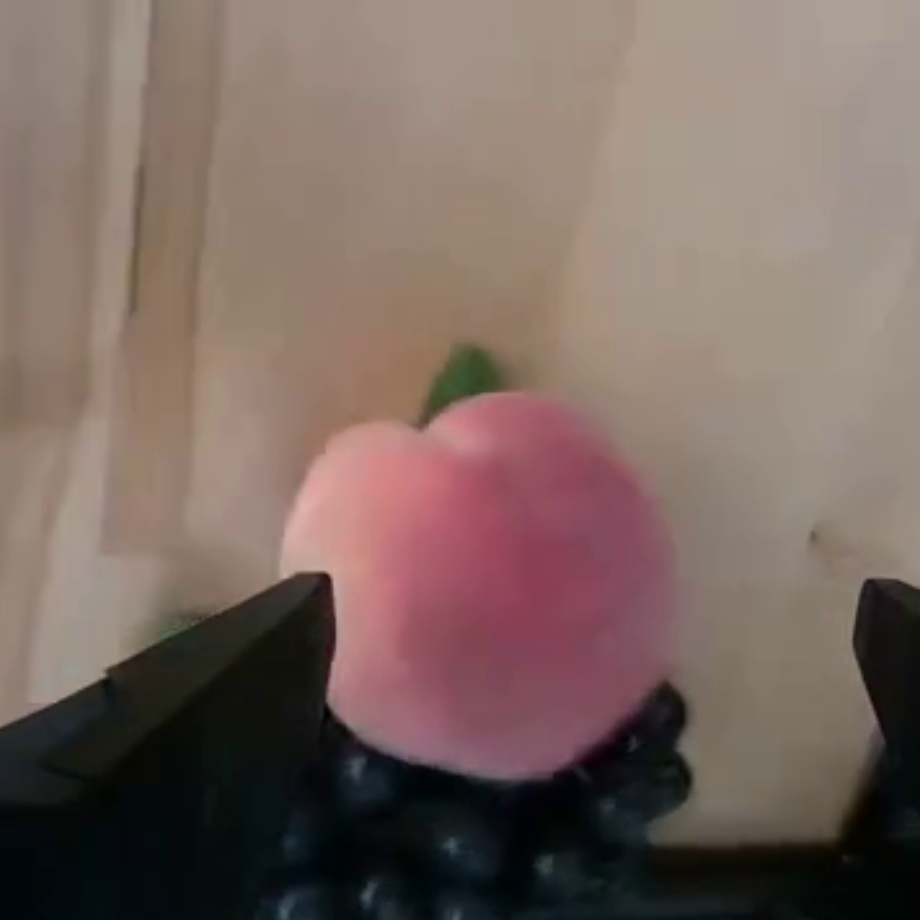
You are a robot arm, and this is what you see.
> What's the lateral misalignment of the peach at (479, 582) relative to the jaws, in inches? Number only. Positive means right.
-0.9
> What is the forward (approach-axis) distance from the jaw tips to the peach at (479, 582), in inches? Number only.
2.0
